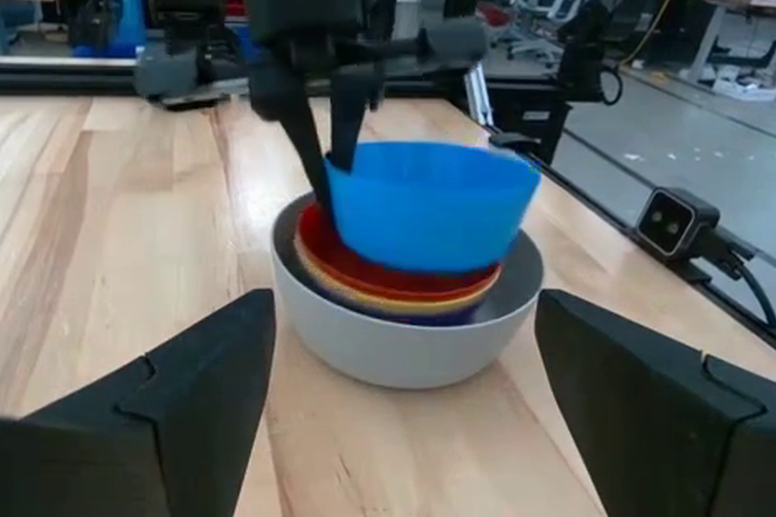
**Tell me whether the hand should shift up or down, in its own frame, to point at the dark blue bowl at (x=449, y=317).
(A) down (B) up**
A

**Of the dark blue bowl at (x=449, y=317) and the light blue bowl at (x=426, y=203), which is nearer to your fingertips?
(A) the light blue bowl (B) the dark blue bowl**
A

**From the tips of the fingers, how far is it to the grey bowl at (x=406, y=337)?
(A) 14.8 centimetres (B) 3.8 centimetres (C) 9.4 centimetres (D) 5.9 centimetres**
A

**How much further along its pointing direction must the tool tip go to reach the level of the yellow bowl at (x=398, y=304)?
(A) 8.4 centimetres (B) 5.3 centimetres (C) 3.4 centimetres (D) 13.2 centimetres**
D

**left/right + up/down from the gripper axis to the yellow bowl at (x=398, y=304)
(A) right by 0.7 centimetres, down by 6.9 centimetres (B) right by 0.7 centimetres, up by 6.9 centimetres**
A

